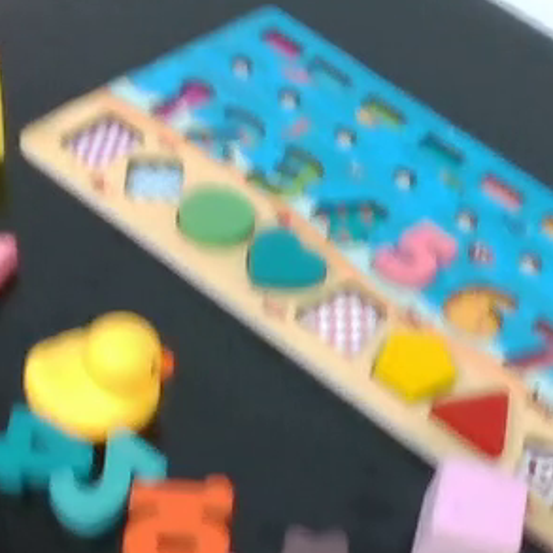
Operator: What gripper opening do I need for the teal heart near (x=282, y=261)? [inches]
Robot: 1.2 inches
